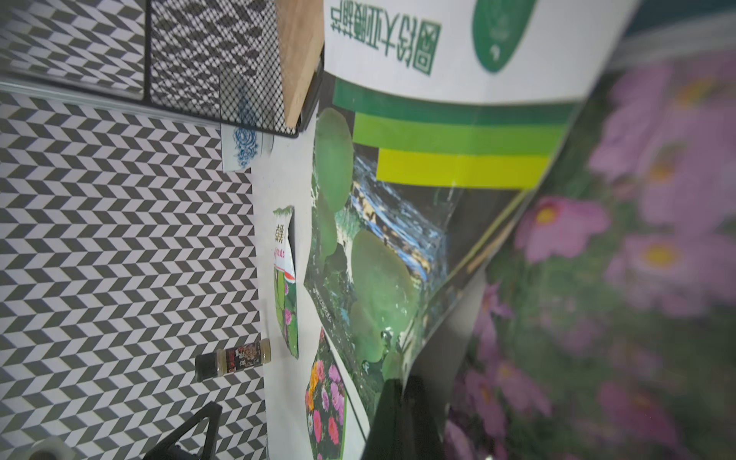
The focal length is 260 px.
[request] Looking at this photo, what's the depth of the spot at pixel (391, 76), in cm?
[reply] 7.4
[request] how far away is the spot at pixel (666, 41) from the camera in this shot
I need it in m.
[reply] 0.039
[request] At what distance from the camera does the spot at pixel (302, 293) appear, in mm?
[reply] 217
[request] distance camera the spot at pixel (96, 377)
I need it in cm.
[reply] 49.9
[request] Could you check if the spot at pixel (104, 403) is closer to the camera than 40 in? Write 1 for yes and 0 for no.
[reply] 1
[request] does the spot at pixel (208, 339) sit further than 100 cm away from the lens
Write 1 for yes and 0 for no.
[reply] 0
